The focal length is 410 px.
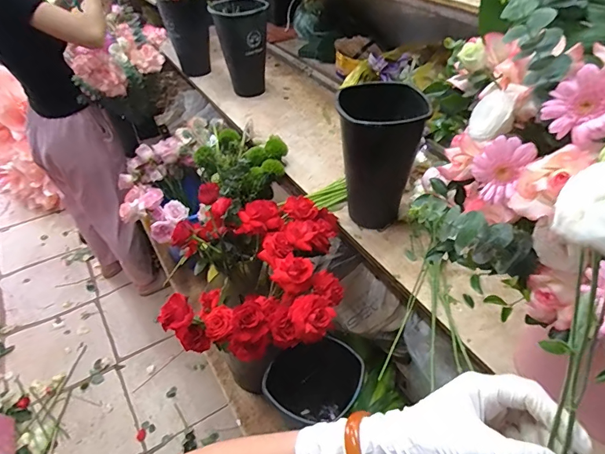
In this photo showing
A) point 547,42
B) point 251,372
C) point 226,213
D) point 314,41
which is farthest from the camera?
point 314,41

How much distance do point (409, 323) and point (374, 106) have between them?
0.495 m

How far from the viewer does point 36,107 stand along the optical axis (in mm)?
1533

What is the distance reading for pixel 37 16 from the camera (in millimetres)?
1250

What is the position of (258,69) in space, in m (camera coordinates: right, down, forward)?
(-0.156, -0.562, 1.468)

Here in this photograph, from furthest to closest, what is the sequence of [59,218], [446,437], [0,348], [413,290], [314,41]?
1. [59,218]
2. [0,348]
3. [314,41]
4. [413,290]
5. [446,437]

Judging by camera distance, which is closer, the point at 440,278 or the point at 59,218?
the point at 440,278

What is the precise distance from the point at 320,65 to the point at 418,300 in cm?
113.9

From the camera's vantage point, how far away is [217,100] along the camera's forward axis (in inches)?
60.19

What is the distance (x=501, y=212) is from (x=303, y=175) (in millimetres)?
749

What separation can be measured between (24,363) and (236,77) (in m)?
1.548

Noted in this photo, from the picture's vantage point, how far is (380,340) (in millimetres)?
1029

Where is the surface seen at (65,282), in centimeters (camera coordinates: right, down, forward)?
(-124.0, 29.0, 215.3)

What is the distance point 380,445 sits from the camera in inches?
12.27

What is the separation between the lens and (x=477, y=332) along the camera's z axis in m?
0.759

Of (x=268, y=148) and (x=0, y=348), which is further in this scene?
(x=0, y=348)

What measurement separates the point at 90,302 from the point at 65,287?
0.748ft

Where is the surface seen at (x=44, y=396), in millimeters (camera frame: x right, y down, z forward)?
(-1031, 677, 1637)

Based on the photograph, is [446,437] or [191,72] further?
[191,72]

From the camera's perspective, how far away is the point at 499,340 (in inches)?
29.36

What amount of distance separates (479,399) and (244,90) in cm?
141.6

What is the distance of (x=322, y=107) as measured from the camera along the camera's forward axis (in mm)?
1437

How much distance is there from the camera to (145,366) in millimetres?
1667
